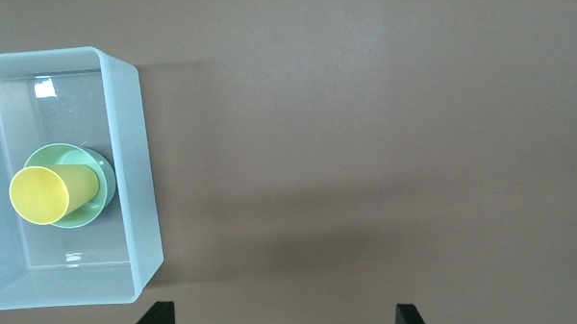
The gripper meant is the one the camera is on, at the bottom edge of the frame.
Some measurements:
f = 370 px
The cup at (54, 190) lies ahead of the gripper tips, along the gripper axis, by thirty-one centimetres.
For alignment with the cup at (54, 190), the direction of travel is left.
